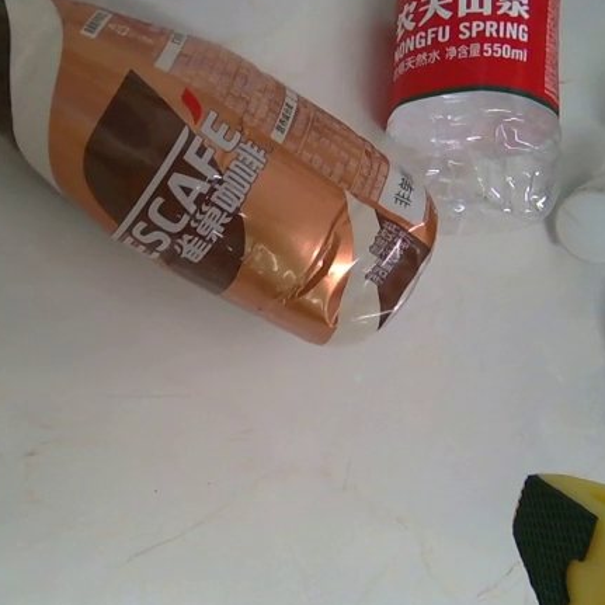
If a cover slid in from the right edge of the image, would the white-capped bottle at (475, 66) be hidden before or after the brown bottle at (209, 169)?
[A] after
[B] before
Answer:
[B] before
If the gripper always grabs whichever remaining object is closest to the camera, would it grab the brown bottle at (209, 169) later than the white-capped bottle at (475, 66)?
[A] yes
[B] no
Answer:
[B] no
A rangefinder aimed at the brown bottle at (209, 169) accidentally measured the white-capped bottle at (475, 66) instead. Is the resulting reading for the brown bottle at (209, 169) too low or too high?
[A] too high
[B] too low
Answer:
[A] too high
A robot computes the horizontal offset from the white-capped bottle at (475, 66) to the brown bottle at (209, 169) in image pixels, with x increasing rightward. Is that offset negative or positive?
[A] positive
[B] negative
Answer:
[B] negative
